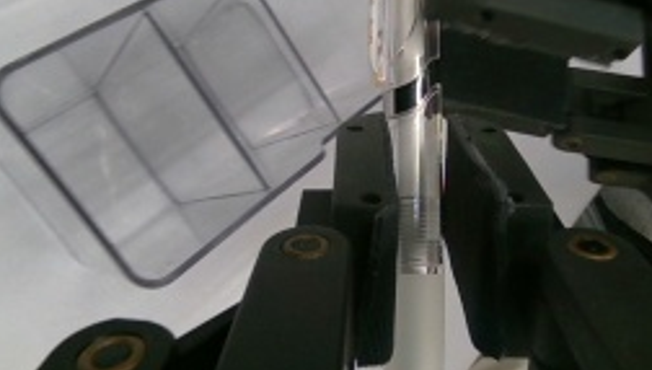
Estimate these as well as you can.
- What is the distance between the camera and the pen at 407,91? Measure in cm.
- about 10 centimetres
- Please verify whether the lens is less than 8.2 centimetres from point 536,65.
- no
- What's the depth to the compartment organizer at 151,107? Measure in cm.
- about 24 centimetres
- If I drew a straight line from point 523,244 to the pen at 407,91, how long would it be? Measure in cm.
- about 4 centimetres
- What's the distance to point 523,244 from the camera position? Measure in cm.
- about 8 centimetres
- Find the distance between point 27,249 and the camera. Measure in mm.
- about 220 millimetres
